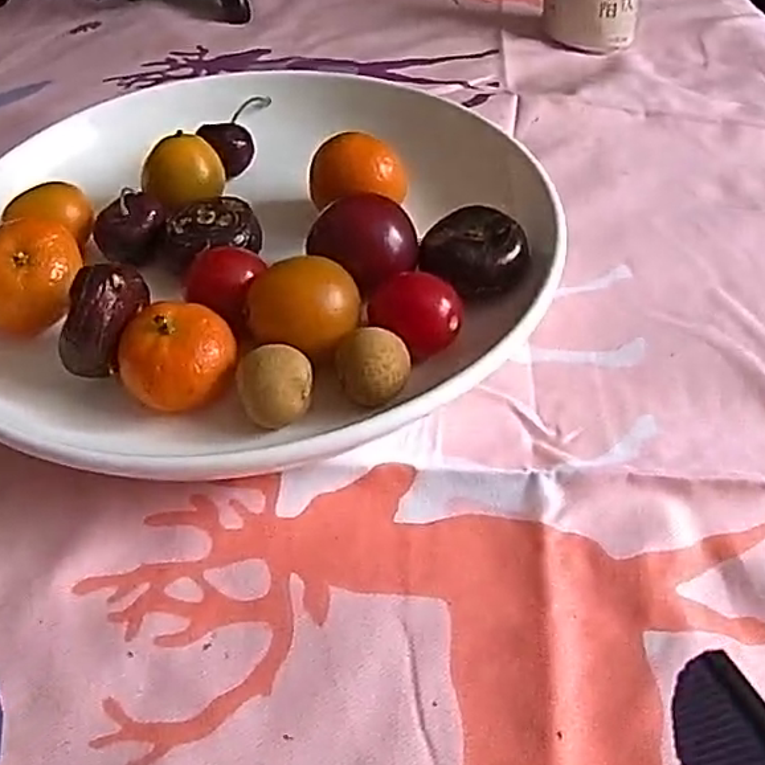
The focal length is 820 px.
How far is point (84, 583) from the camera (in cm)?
23.4
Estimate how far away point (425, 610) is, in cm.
22.3
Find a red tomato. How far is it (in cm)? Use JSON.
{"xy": [217, 281], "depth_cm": 27.7}
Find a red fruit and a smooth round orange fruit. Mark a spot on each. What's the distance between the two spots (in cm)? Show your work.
Red fruit: pixel (408, 305), depth ≈ 26.4 cm
Smooth round orange fruit: pixel (172, 347), depth ≈ 25.1 cm
Gap across the image ≈ 7.6 cm
Depth gap = 26.4 - 25.1 = 1.3 cm
Distance = sqrt(gap across the image^2 + depth gap^2) = sqrt(7.6^2 + 1.3^2) = 7.7 cm
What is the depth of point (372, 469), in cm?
25.6
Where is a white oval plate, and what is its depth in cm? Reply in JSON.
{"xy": [11, 388], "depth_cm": 27.4}
